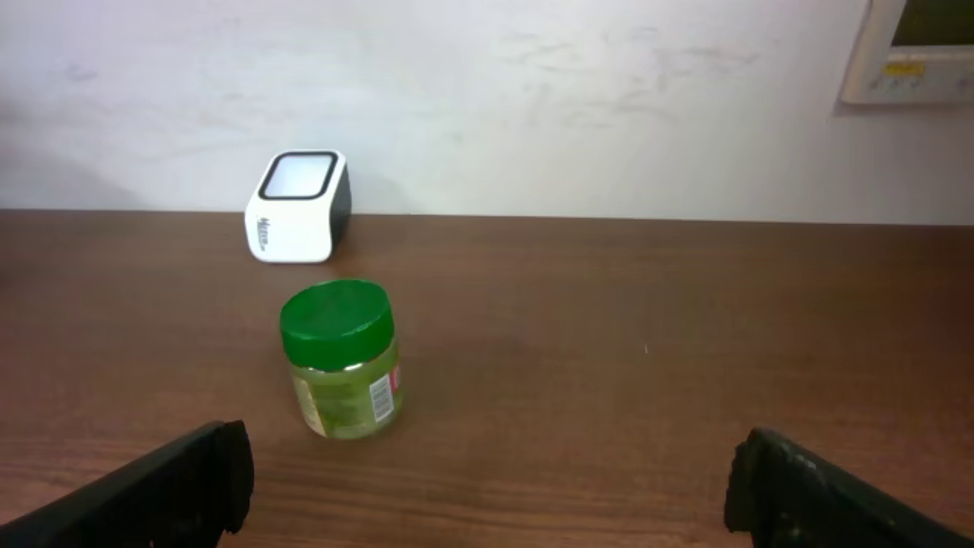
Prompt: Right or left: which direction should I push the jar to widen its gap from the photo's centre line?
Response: Left

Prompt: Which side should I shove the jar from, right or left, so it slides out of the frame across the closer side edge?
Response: Right

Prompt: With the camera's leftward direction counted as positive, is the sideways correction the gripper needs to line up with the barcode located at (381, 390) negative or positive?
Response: Positive

